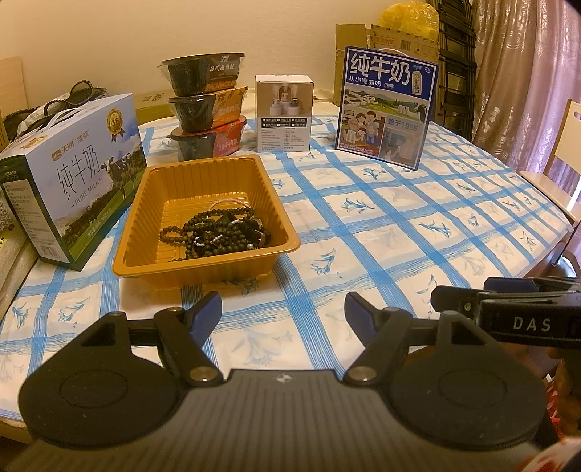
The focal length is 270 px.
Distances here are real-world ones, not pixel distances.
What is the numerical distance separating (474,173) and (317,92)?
958 mm

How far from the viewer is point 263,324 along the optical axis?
11.11 inches

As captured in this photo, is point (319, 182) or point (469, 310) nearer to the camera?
point (469, 310)

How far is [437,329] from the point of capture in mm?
84

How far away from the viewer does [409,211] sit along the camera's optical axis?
46.5 centimetres

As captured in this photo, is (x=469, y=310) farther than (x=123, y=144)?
No

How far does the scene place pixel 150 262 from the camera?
337mm

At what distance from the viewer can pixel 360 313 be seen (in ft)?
0.380

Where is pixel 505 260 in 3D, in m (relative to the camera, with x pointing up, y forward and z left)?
(-0.055, 0.361, -0.400)

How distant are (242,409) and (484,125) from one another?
2.209m

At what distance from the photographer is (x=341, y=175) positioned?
1.866 ft

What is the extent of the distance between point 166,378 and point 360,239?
37.5 centimetres

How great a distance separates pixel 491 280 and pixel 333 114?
955 mm

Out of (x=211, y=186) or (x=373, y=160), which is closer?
(x=211, y=186)

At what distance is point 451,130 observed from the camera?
1.591m

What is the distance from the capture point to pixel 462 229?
42.7cm

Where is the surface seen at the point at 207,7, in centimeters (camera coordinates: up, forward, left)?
(106.5, 93.3, 35.5)

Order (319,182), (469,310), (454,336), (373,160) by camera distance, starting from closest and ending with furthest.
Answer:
(454,336), (469,310), (319,182), (373,160)

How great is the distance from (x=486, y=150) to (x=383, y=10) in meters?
1.236

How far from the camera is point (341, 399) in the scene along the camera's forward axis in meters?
0.051

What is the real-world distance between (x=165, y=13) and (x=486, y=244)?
4.867 ft

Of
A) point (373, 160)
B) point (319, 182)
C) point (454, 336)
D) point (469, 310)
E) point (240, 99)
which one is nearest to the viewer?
point (454, 336)

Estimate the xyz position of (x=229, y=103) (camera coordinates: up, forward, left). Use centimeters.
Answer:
(28.7, 56.4, 12.0)
